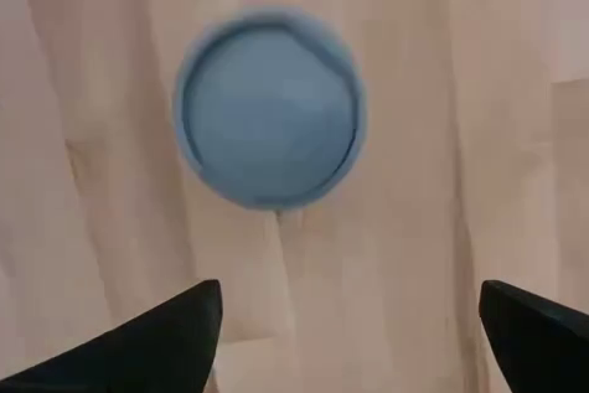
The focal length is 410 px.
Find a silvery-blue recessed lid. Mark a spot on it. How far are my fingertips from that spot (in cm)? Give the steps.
Where the fingertips would meet: at (358, 295), depth ~ 10.9 cm
Silvery-blue recessed lid: at (268, 98), depth ~ 13.0 cm
Ahead = object depth - fingertip depth = 13.0 - 10.9 = 2.1 cm
Right of the fingertips ~ -2.7 cm
Down from the fingertips ~ -6.0 cm
Distance = sqrt(ahead**2 + right**2 + down**2) = sqrt(2.1**2 + (-2.7)**2 + (-6.0)**2) = 6.9 cm
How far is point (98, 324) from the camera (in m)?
0.198
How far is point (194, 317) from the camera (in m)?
0.086
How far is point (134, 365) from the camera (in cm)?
6.4
